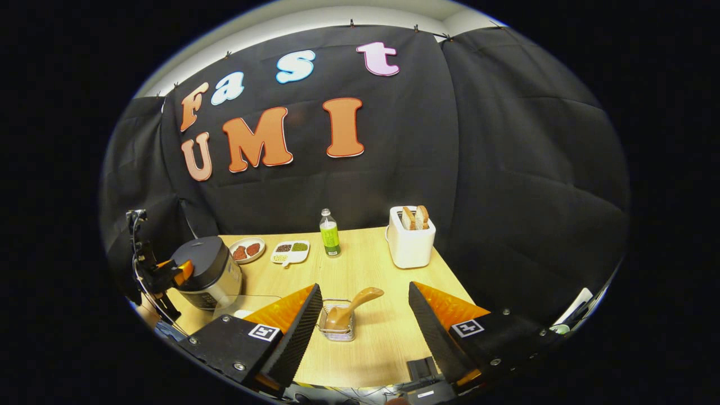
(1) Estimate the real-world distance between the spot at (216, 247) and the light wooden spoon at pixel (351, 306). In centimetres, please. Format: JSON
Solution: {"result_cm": 46.4}
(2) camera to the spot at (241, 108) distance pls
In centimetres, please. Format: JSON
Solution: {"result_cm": 59.6}
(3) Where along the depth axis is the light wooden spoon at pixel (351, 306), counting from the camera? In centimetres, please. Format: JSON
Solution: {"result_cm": 29.5}
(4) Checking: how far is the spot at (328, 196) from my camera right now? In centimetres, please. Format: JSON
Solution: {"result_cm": 81.8}
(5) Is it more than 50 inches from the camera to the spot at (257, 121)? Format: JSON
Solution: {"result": false}
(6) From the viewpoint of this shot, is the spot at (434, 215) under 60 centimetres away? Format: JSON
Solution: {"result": false}
